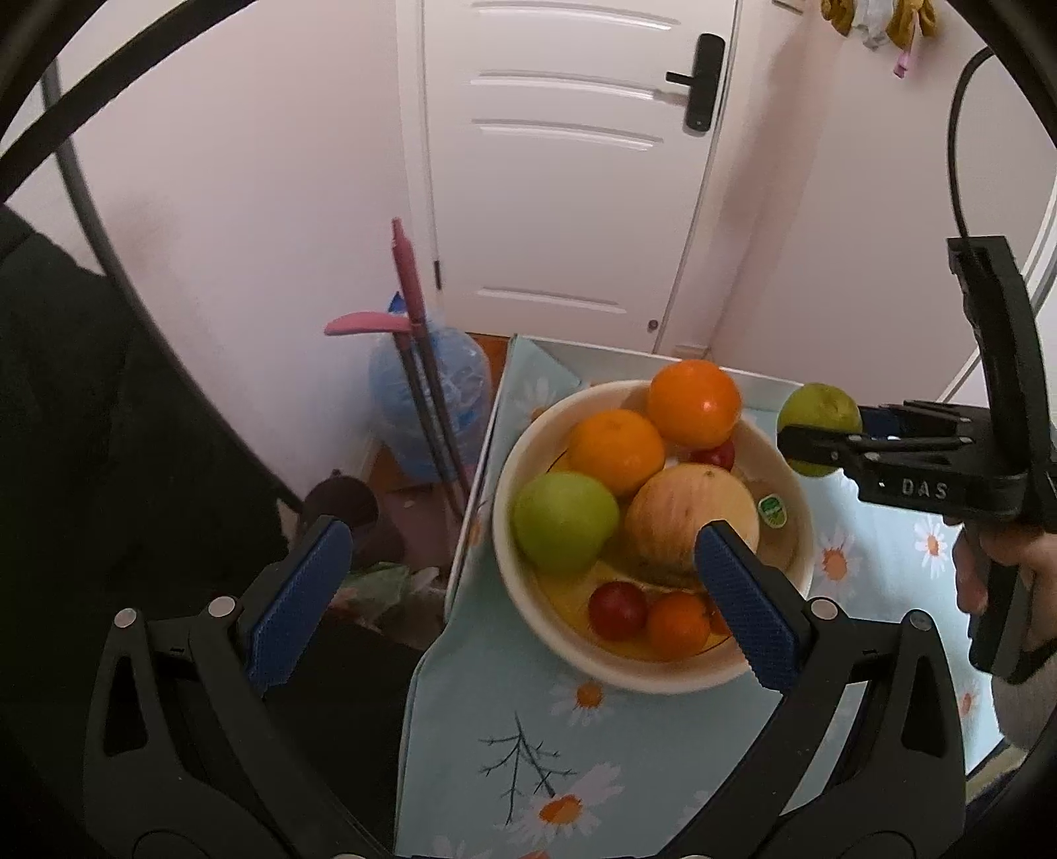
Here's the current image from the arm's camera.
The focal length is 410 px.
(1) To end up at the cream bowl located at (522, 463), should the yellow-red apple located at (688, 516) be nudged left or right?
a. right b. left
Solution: b. left
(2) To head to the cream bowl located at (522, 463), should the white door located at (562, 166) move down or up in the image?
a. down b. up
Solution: a. down
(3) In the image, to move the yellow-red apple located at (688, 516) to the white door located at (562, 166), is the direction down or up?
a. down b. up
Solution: b. up
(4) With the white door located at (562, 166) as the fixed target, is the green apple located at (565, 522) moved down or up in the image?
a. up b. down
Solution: a. up
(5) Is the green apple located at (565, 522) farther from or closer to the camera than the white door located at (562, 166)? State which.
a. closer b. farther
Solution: a. closer
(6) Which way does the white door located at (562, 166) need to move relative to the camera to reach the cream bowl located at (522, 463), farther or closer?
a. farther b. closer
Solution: b. closer
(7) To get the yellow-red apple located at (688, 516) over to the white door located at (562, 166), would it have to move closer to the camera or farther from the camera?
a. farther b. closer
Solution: a. farther
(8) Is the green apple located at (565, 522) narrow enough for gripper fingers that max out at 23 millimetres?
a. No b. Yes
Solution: a. No
